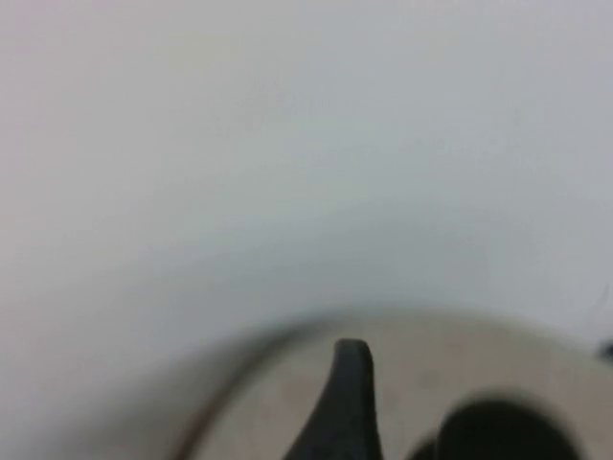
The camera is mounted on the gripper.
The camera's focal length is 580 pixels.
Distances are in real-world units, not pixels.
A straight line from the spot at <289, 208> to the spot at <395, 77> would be 6.7 cm long.
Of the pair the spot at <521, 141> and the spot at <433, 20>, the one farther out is the spot at <521, 141>.
